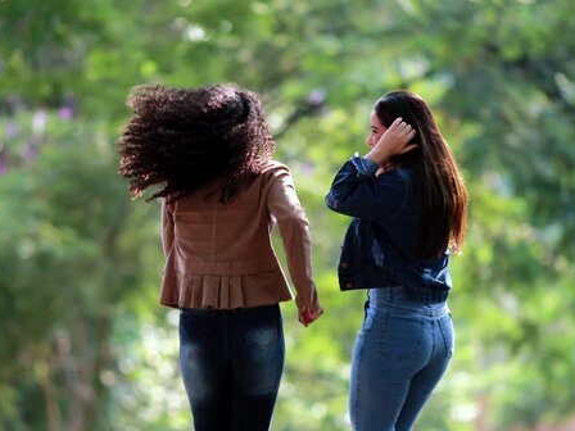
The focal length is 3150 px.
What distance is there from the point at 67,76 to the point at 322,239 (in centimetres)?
747

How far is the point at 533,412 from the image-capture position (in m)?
45.1

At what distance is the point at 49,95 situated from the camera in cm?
2320

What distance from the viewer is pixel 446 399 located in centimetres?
4394

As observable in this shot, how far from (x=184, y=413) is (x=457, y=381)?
6766 mm

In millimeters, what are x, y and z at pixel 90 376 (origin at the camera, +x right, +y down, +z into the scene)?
(-2070, 1692, 33103)

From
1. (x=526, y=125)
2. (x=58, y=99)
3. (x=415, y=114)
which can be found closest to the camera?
(x=415, y=114)

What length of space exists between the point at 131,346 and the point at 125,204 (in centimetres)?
791

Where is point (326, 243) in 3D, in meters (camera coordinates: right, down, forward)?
(0.36, 0.25, 29.05)

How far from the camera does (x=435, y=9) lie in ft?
70.1

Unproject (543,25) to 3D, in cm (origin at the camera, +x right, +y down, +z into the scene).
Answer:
(170, -126, 2093)

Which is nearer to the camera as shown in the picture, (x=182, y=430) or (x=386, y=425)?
(x=386, y=425)

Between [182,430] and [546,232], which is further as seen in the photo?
[182,430]

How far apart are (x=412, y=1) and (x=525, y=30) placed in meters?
0.82

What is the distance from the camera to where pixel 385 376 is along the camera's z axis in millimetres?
8130

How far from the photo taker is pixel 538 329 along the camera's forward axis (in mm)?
30991

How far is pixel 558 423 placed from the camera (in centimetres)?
4397

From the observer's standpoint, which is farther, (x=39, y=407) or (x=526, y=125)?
(x=39, y=407)

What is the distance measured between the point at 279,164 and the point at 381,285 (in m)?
0.43

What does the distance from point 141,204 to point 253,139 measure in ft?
63.8

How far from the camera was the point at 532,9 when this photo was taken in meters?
21.3

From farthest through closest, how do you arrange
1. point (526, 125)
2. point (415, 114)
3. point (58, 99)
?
point (58, 99), point (526, 125), point (415, 114)

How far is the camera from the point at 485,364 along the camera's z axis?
58.0 meters
